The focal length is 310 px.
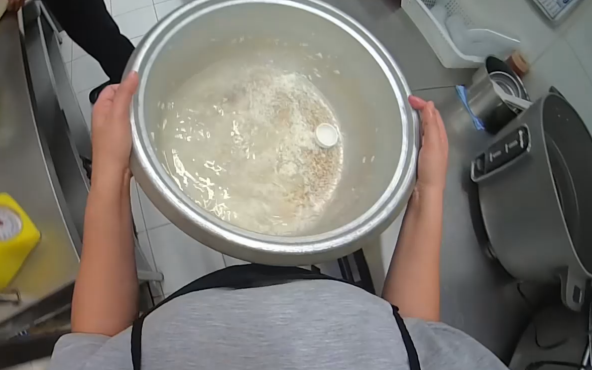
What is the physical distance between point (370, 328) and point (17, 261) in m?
0.593

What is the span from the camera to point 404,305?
350 mm

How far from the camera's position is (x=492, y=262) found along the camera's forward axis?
578mm

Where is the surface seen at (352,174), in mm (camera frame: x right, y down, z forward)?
(94, -18, 506)

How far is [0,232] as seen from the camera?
1.154 ft

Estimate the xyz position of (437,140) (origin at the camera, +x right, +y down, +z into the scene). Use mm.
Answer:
(178, -56, 353)

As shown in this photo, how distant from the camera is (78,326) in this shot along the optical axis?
247 mm

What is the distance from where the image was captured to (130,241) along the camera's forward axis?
28.9 centimetres

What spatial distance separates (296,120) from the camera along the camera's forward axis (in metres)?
0.515

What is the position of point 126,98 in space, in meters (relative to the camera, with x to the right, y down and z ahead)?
(-0.163, -0.090, 0.265)

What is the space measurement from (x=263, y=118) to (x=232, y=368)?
0.392 m

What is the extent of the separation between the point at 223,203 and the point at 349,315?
26.9cm

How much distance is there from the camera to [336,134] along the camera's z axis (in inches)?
20.69

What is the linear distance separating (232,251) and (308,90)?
0.359 metres

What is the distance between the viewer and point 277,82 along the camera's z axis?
0.525 m

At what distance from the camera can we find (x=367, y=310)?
22.7 centimetres
